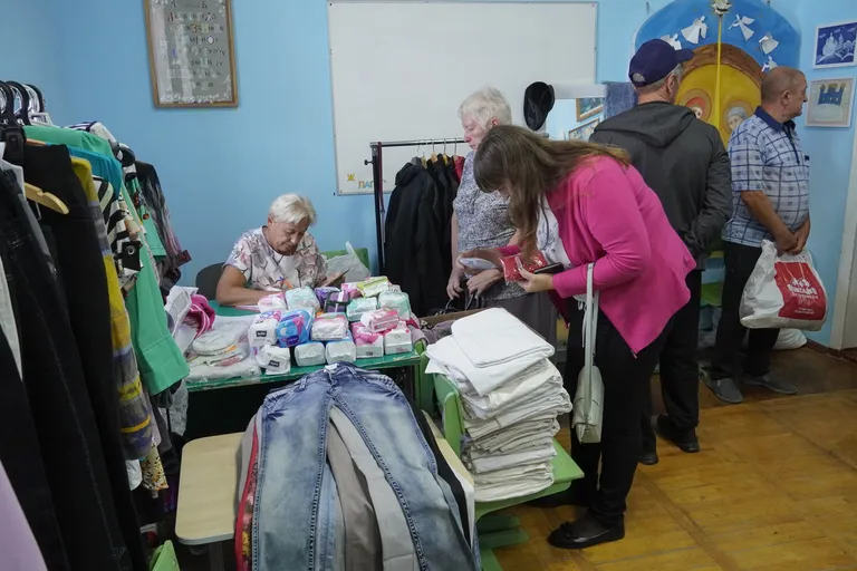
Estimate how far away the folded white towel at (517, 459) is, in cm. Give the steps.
Endpoints: (466, 467), (555, 451)
True span ≈ 26.2 cm
Span in the image = √((555 − 466)² + (467 − 451)²) = 90 px
Focal length ≈ 680 px
Depth = focal length × true span / span in the image = 680 × 26.2 / 90 = 198.0 cm
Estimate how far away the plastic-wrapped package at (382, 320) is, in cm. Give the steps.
Endpoints: (362, 325), (399, 316)
True span ≈ 11.7 cm
Span in the image = √((399 − 362)² + (325 − 316)²) = 38 px
Depth = focal length × true span / span in the image = 680 × 11.7 / 38 = 209.4 cm
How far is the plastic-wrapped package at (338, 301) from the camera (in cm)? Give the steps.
Endpoints: (325, 301), (350, 301)
True span ≈ 8.6 cm
Span in the image = 350 − 325 = 25 px
Depth = focal length × true span / span in the image = 680 × 8.6 / 25 = 233.9 cm
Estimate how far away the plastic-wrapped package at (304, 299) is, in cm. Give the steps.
Endpoints: (285, 299), (318, 299)
True span ≈ 11.3 cm
Span in the image = 318 − 285 = 33 px
Depth = focal length × true span / span in the image = 680 × 11.3 / 33 = 232.8 cm
